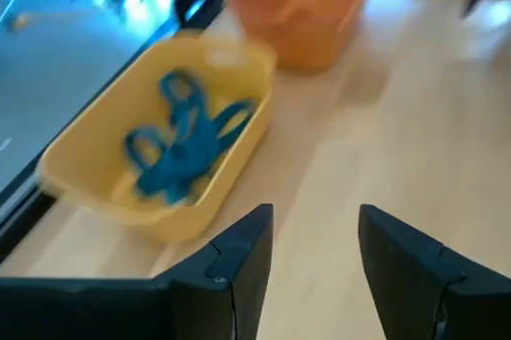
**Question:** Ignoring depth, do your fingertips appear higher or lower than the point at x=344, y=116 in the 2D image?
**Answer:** lower

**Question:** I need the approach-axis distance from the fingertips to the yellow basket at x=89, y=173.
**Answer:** 18.2 cm

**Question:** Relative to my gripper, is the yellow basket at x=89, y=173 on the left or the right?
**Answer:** left

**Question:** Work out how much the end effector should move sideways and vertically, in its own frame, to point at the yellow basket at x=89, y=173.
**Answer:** left by 19.4 cm, down by 5.3 cm

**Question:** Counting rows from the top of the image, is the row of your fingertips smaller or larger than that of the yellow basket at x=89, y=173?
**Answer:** larger

